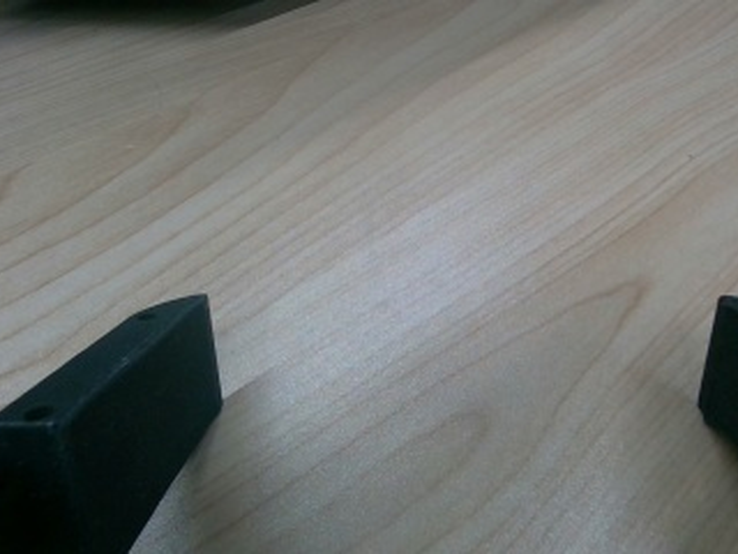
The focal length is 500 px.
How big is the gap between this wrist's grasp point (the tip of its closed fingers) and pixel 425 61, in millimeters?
76

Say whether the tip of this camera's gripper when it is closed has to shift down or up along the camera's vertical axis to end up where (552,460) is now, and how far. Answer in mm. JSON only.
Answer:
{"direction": "down", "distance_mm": 20}

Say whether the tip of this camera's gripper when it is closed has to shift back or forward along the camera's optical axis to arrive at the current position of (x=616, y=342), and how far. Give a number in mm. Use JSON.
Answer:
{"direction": "back", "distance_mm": 28}

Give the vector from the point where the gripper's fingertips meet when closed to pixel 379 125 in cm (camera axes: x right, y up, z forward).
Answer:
(-1.7, 4.5, 1.3)

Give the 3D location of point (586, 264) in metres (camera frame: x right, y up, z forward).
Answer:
(0.043, 0.002, 0.095)

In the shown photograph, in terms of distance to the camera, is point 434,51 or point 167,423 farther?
point 434,51

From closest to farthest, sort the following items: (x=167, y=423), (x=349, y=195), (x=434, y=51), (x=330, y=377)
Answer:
(x=167, y=423), (x=330, y=377), (x=349, y=195), (x=434, y=51)

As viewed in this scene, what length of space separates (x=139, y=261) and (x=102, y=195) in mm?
24

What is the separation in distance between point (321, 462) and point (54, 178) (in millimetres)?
92

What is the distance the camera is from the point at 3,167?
12.4 cm

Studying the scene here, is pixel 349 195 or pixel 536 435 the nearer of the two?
pixel 536 435

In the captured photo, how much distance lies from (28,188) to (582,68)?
0.143 metres

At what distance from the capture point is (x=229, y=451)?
7.9 cm

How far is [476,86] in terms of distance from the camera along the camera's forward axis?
13.4cm

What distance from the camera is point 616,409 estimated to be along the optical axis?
0.077m

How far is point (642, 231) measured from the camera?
0.099 meters

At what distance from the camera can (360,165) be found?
11.7 cm

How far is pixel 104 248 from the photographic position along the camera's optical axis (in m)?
0.106

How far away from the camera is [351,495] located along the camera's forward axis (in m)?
0.073

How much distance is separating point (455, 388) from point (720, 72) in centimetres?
12.5

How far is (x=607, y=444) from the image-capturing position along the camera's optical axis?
2.91 inches

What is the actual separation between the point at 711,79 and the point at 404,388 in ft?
0.410

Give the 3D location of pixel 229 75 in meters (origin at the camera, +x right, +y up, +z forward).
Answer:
(-0.038, 0.056, 0.143)

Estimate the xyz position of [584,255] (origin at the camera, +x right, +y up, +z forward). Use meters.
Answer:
(0.043, 0.004, 0.096)

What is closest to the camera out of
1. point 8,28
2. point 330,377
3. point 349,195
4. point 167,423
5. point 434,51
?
point 167,423

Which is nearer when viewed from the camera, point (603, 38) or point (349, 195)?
point (349, 195)

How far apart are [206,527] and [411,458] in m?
0.030
